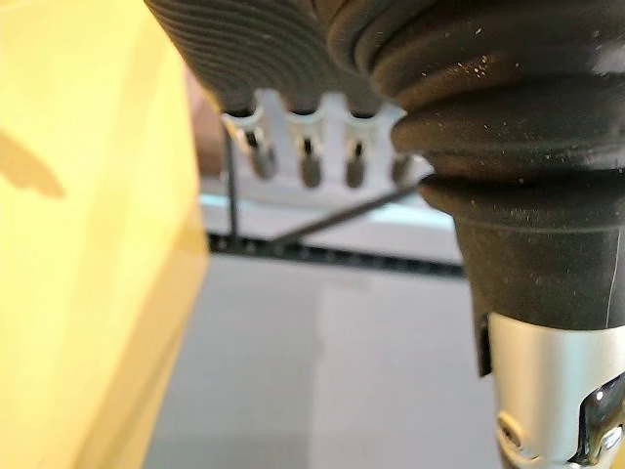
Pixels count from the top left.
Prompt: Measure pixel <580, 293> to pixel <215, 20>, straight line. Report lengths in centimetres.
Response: around 10.7 cm

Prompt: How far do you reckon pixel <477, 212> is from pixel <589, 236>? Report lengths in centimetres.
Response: around 2.2 cm

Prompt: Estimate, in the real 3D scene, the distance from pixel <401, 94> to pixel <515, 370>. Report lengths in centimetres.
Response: around 8.0 cm

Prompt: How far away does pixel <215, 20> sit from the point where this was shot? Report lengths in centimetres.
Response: around 7.1 cm

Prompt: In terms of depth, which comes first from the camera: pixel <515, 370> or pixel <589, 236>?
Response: pixel <589, 236>

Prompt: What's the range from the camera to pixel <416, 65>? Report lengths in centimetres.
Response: around 6.0 cm

